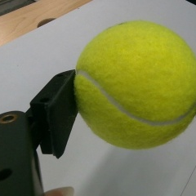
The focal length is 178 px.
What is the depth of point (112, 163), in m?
0.179
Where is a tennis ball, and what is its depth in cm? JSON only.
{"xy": [138, 83], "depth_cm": 7.9}
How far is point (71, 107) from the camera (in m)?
0.098
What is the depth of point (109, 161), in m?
0.180
